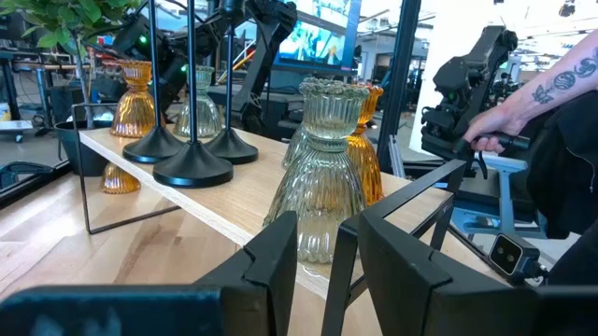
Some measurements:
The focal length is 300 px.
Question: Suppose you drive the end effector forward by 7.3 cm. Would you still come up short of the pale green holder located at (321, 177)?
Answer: no

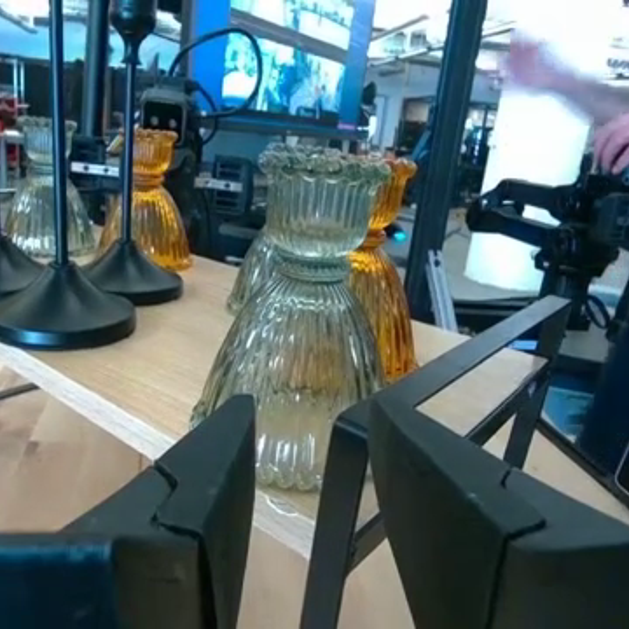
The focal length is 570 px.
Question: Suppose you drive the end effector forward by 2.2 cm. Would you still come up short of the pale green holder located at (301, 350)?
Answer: yes

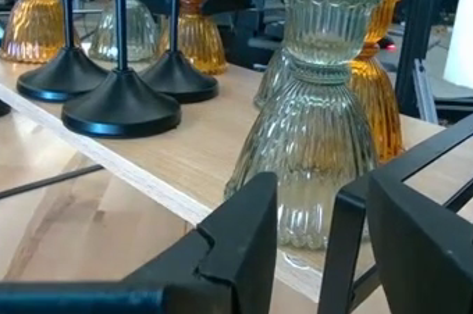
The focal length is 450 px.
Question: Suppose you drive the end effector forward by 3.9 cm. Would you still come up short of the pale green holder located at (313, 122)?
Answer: yes

